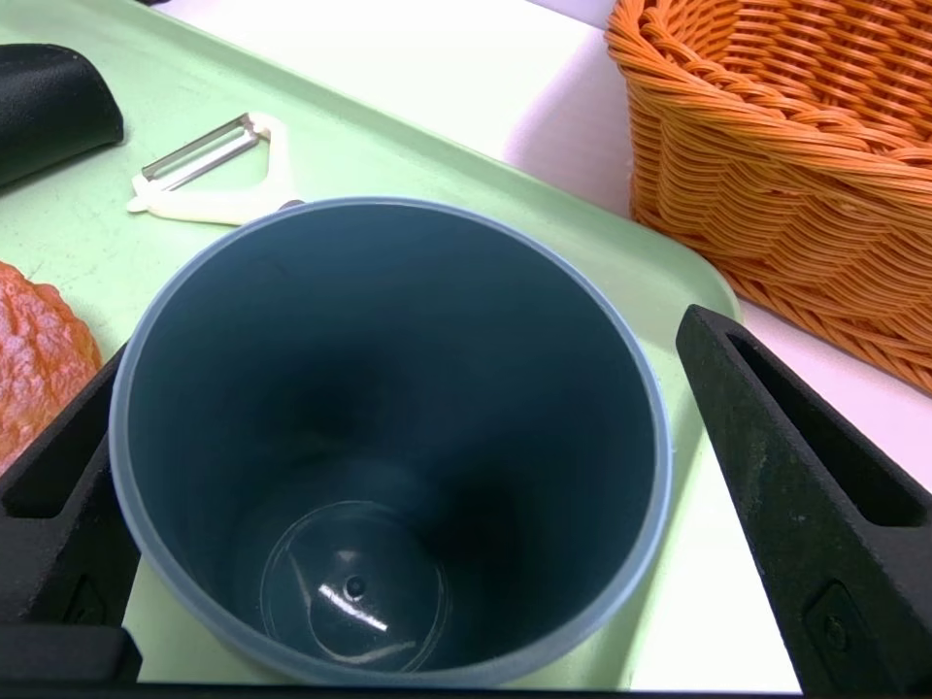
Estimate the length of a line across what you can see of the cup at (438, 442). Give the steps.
Actual span ≈ 6.6 cm
Edge pixels: (109, 437), (669, 446)
Apparent span = √((669 - 109)² + (446 - 437)²) = 560 px
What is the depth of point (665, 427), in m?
0.080
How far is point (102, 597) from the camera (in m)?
0.078
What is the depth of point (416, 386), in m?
0.135
